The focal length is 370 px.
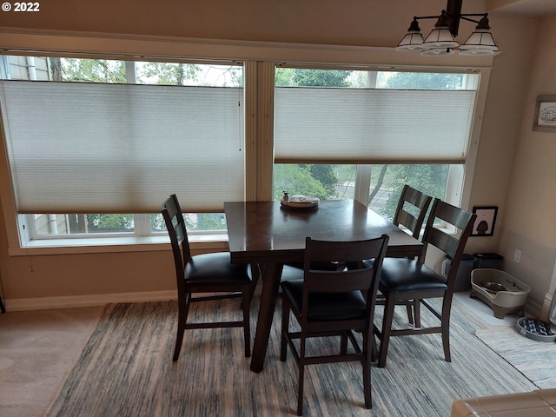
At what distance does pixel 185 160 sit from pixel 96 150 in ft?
2.09

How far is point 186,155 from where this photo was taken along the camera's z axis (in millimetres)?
2873

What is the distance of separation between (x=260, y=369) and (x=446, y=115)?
2457 millimetres

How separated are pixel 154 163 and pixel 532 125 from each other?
3.07 m

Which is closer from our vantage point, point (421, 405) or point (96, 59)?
point (421, 405)

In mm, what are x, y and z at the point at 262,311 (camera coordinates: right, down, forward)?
(-89, 604, 2189)

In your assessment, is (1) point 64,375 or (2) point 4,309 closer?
(1) point 64,375

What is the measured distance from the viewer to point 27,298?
2.92 m

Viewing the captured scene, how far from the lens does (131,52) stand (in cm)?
260

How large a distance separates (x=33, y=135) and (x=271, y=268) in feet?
6.53

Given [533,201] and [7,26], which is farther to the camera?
[533,201]

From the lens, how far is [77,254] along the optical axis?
9.53 feet

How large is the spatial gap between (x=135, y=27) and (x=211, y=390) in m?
2.42

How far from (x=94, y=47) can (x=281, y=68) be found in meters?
1.32

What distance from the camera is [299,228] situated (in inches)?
89.3

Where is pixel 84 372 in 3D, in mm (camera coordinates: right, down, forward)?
(-1165, 987, 2248)

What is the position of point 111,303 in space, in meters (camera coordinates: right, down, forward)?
(-1.34, 0.77, 3.01)

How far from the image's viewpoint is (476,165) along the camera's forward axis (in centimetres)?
324

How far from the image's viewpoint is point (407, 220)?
9.02ft

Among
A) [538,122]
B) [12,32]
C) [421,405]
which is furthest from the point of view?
[538,122]

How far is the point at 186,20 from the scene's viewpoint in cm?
264

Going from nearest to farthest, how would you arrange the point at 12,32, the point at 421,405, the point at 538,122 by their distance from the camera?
1. the point at 421,405
2. the point at 12,32
3. the point at 538,122

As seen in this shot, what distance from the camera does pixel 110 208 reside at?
9.39 feet
